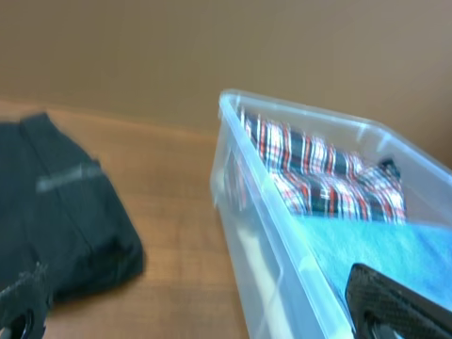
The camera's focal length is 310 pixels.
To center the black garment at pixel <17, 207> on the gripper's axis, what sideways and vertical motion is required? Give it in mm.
170 mm to the left, then 83 mm down
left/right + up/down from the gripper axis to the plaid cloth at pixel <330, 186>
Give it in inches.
6.0 in to the right, then 4.0 in down
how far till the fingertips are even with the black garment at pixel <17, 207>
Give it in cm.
16.6 cm
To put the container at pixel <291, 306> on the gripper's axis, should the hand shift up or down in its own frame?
Down
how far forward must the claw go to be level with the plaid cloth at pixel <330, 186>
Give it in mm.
242 mm
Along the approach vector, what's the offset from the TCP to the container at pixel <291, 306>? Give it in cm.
6.2 cm
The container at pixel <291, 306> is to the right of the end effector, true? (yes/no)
Yes
